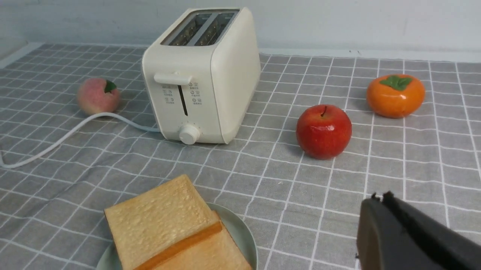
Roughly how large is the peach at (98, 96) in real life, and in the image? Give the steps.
Actual size ~ 6.9 cm
Opposite edges: (98, 77), (98, 112)
Size in the image = 112 - 77 = 35 px
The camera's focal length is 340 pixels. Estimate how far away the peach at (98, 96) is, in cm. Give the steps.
Distance = focal length * actual size / size in the image = 340 * 6.9 / 35 = 67.0 cm
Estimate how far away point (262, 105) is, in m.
0.658
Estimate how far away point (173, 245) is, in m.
0.382
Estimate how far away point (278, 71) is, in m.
0.752
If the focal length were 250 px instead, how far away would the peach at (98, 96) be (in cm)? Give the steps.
Distance = focal length * actual size / size in the image = 250 * 6.9 / 35 = 49.3 cm
